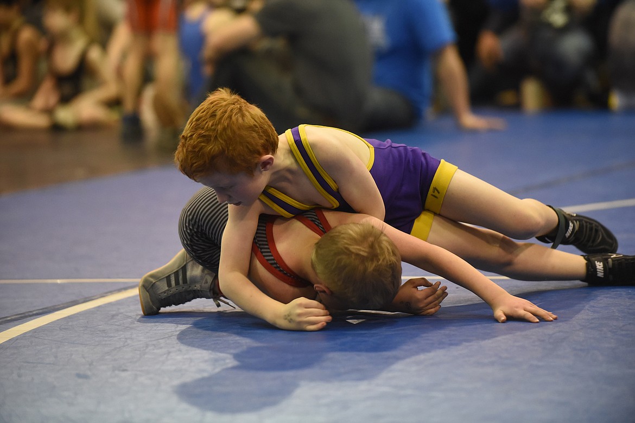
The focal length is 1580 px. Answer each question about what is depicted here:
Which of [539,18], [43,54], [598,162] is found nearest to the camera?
[598,162]

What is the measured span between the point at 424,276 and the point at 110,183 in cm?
474

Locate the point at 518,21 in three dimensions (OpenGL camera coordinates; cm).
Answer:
(215, 203, -1684)

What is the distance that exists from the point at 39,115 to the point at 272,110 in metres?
6.43

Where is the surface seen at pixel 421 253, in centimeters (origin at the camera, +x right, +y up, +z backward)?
(28, -11, -420)

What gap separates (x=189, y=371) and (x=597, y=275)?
1.62 metres

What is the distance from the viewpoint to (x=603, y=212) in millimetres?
6566

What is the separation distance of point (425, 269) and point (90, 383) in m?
1.18

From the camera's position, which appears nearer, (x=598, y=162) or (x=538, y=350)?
(x=538, y=350)

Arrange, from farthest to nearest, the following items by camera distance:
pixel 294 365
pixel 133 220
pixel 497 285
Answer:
pixel 133 220 > pixel 497 285 > pixel 294 365

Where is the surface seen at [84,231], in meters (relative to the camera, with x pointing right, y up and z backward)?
(-1.05, -0.09, -7.07)

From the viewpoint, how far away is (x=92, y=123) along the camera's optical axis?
17.1 m

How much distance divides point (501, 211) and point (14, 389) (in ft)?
5.68

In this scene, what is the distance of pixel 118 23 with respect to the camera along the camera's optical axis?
18844 mm

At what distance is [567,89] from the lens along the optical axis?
15445mm

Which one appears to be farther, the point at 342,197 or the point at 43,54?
the point at 43,54

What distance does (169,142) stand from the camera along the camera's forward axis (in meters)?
12.7

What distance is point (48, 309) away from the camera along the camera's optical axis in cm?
471

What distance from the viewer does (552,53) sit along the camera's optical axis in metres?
14.4

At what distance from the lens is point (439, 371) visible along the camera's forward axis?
3346 millimetres

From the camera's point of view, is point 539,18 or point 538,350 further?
point 539,18

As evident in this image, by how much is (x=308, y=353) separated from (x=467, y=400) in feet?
2.21

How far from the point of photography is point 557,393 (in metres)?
3.06
